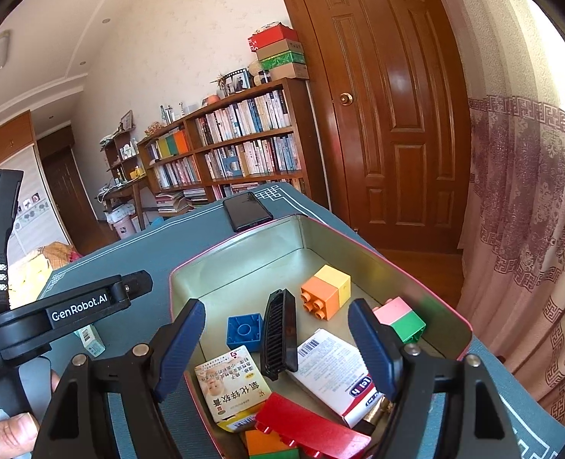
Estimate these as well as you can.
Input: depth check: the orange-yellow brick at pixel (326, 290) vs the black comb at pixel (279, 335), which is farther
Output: orange-yellow brick
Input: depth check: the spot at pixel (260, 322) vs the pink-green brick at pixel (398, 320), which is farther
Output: spot at pixel (260, 322)
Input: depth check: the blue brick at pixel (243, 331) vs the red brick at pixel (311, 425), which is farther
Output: blue brick
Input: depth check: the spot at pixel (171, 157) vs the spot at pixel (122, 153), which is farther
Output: spot at pixel (122, 153)
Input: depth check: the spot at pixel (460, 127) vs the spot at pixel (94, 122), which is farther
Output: spot at pixel (94, 122)
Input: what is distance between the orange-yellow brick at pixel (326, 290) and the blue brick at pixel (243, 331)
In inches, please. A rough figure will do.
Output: 3
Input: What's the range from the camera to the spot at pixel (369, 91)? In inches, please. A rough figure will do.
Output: 39
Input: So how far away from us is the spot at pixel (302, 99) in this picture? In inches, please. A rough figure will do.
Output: 44
